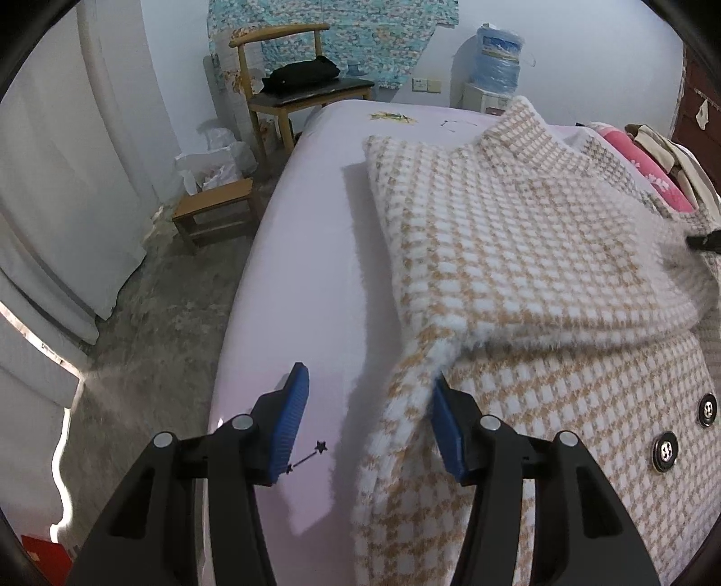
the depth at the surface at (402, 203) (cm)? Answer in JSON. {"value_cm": 14.9}
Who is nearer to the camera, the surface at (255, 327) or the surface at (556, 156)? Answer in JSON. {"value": "surface at (255, 327)"}
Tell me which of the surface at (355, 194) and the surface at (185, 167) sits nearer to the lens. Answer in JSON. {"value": "surface at (355, 194)"}
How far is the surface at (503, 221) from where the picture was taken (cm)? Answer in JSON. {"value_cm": 15.8}
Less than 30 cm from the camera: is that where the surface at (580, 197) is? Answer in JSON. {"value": true}
